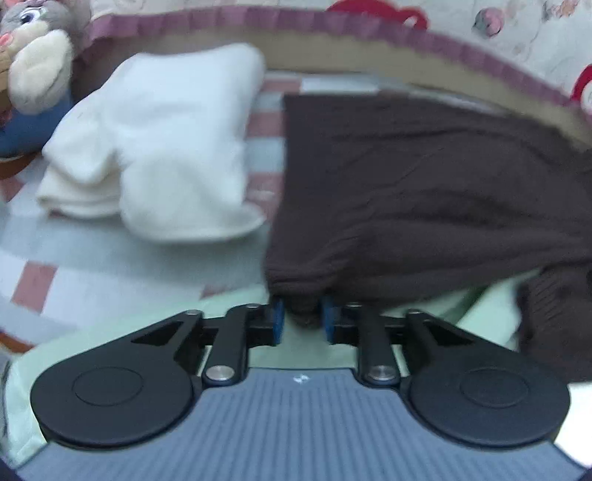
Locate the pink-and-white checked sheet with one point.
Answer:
[55,259]

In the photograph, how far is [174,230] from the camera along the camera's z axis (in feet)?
0.63

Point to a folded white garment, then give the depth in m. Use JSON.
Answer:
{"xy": [159, 147], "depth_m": 0.211}

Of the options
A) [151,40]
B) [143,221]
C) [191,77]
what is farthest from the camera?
[151,40]

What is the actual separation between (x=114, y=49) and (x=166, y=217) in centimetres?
42.2

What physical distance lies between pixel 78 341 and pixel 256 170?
0.797ft

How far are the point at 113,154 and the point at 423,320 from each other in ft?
0.90

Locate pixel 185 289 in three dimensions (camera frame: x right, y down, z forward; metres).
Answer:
(-0.093, 0.049, 0.207)

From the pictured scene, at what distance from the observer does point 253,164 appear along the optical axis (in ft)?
0.97

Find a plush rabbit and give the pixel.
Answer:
[37, 55]

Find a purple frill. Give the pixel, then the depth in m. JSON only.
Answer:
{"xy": [333, 22], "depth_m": 0.377}

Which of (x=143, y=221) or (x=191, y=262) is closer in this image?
(x=143, y=221)

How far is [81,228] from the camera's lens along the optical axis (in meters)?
0.24

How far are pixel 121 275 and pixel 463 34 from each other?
62.7cm

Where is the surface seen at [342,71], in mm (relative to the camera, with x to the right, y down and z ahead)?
(77, -289, 449)

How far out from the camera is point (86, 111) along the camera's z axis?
252mm

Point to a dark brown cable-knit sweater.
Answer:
(425,192)

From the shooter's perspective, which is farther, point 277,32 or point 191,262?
point 277,32

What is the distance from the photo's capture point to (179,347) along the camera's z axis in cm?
7.0

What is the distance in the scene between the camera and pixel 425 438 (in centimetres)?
3.9

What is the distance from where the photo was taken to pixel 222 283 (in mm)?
213

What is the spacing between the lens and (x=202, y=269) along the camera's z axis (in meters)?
0.22
